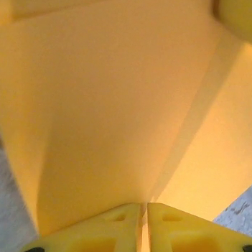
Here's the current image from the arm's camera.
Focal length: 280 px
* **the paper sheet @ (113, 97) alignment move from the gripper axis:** 0.8 cm left, then 4.2 cm up
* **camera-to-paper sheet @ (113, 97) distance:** 7.6 cm
